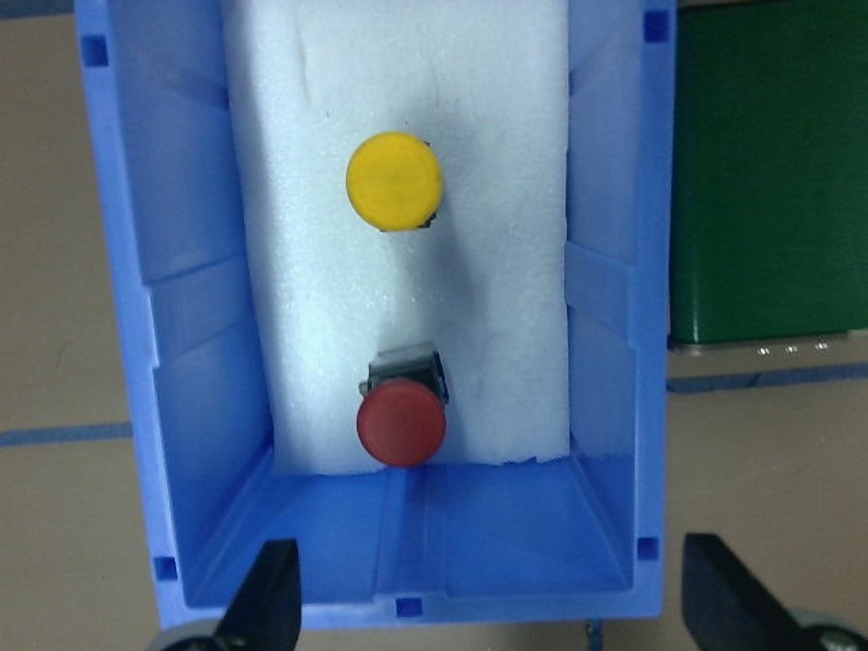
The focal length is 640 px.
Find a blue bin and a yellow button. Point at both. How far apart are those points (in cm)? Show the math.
Blue bin: pixel (136, 339), depth ≈ 23.8 cm
Yellow button: pixel (393, 182), depth ≈ 24.4 cm
Difference in the image plane ≈ 11.4 cm
Depth difference = 24.4 - 23.8 = 0.6 cm
Distance = √(difference in the image plane² + depth difference²) = √(11.4² + 0.6²) = 11.4 cm
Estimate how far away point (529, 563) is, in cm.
28.7
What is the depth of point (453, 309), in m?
0.337
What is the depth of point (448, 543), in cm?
30.2
